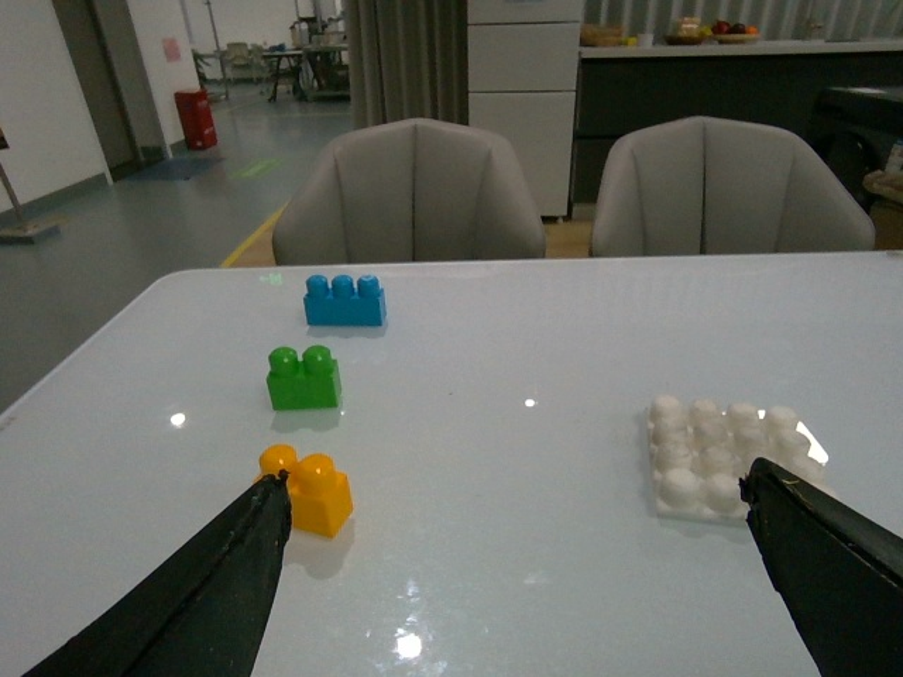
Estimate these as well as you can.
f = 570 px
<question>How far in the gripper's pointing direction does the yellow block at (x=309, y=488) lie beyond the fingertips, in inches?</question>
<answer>That'd be 8.6 inches.</answer>
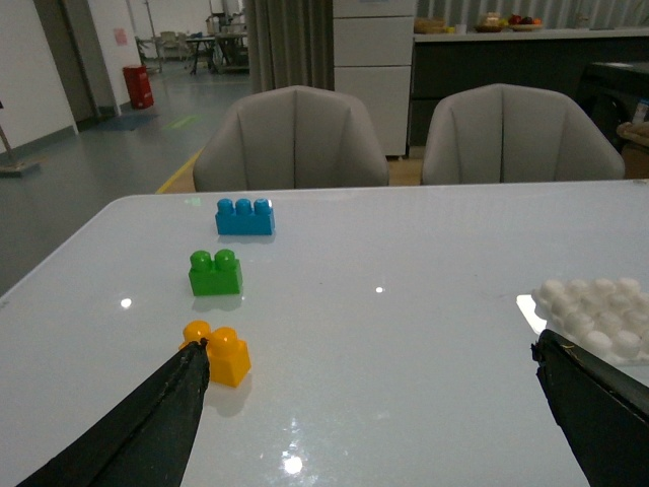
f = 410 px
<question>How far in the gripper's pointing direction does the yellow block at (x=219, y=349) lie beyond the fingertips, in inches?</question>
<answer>That'd be 8.6 inches.</answer>
